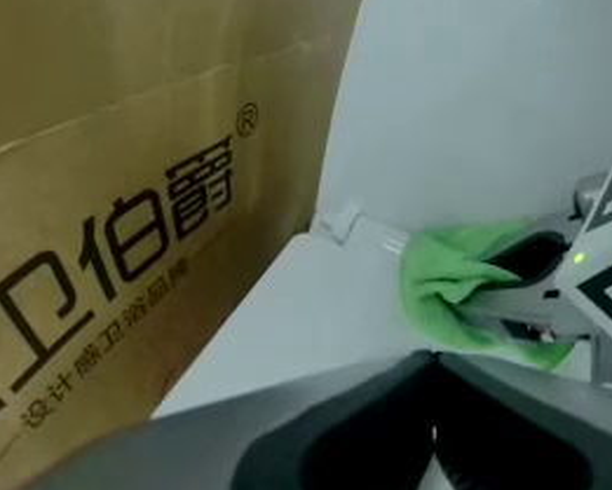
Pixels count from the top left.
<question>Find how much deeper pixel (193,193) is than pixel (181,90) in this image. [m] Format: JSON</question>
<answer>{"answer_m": 0.071}</answer>
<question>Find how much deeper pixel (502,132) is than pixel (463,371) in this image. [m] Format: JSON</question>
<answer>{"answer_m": 0.119}</answer>
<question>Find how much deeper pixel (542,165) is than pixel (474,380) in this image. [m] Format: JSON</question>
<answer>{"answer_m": 0.123}</answer>
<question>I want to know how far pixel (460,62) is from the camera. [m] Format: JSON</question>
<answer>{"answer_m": 0.200}</answer>
